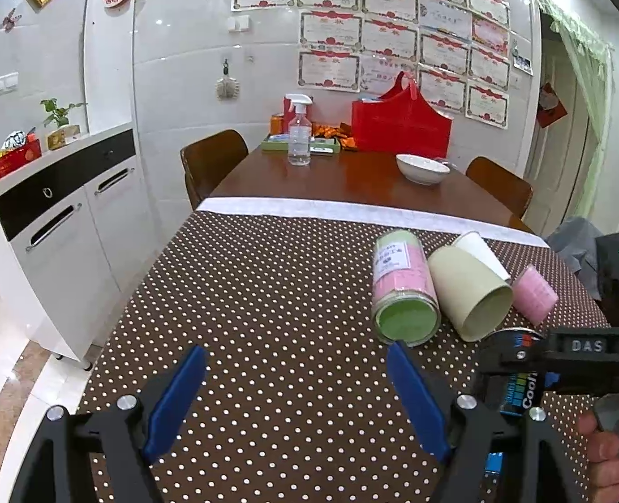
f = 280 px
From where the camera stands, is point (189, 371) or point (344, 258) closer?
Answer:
Point (189, 371).
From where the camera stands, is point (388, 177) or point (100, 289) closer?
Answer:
Point (388, 177).
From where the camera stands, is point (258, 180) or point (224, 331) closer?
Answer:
Point (224, 331).
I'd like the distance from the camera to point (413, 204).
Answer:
589 mm.
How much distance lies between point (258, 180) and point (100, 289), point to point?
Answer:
938 mm.
